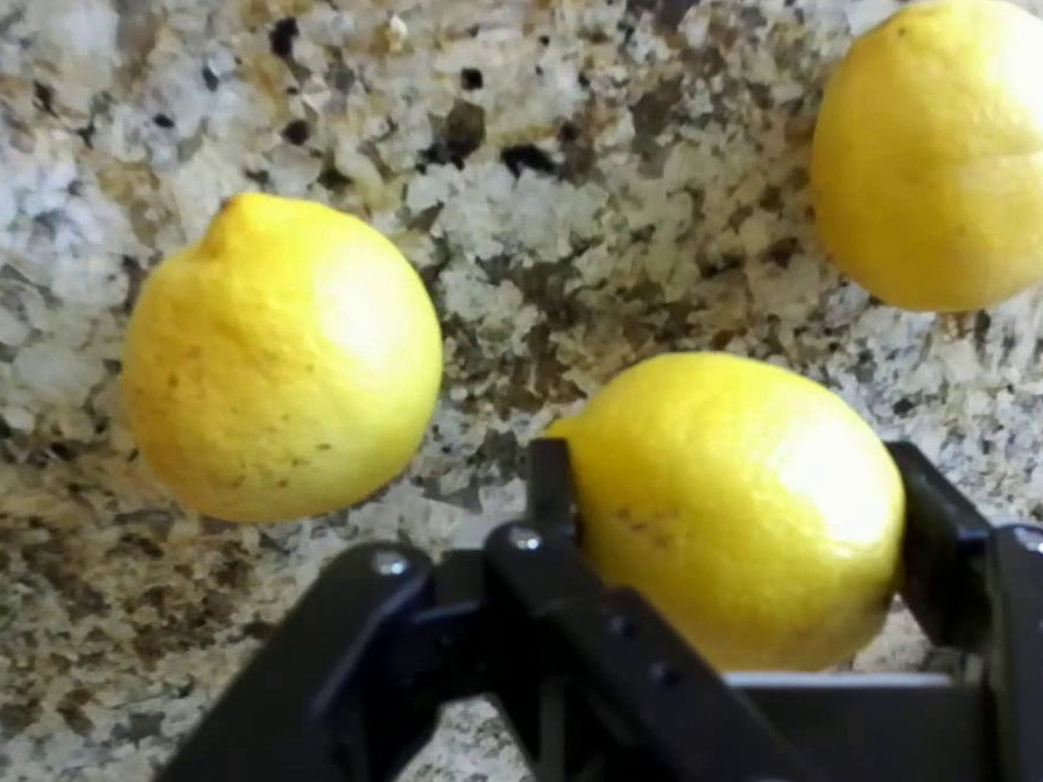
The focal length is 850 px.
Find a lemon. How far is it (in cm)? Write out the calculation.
Pixel: (738, 514)
Endpoints: (602, 390), (883, 619)
Size in the image = sqrt((883 - 602)^2 + (619 - 390)^2) = 362 px
Actual size ≈ 6.4 cm
Distance = focal length * actual size / size in the image = 850 * 6.4 / 362 = 15.0 cm
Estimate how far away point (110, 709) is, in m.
0.249
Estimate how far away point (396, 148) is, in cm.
19.5
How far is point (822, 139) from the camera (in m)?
0.177
